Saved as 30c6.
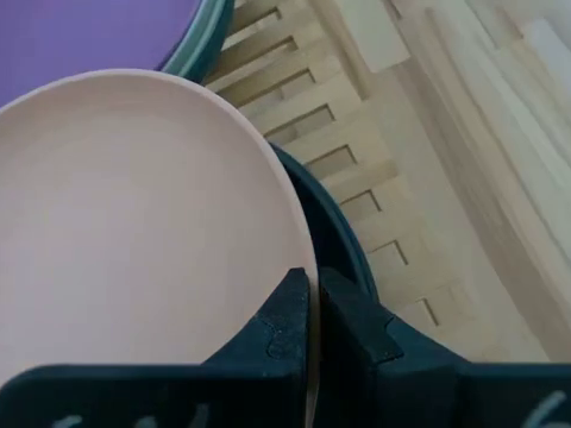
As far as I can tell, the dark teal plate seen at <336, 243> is 15.4 cm from the camera.
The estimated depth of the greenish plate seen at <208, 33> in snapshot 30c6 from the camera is 18.9 cm.
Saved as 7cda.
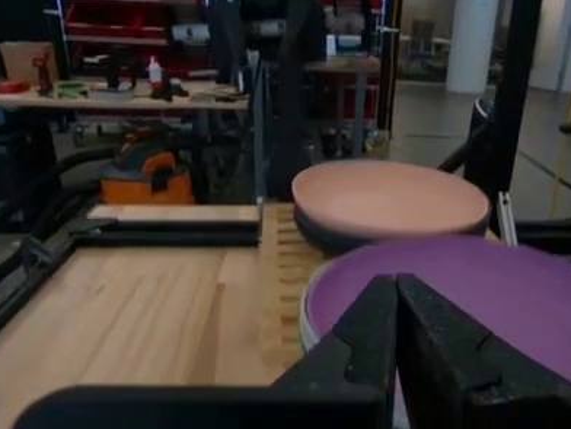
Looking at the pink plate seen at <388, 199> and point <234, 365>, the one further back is point <234, 365>.
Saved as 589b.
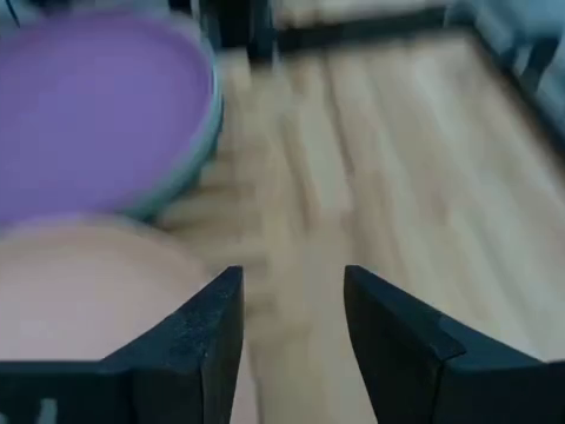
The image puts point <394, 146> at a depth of 49.8 cm.
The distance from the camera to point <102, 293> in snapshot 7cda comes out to 72.7 cm.
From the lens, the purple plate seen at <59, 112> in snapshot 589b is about 26.4 cm away.
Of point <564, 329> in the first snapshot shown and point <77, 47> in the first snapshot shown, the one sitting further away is point <564, 329> in the first snapshot shown.
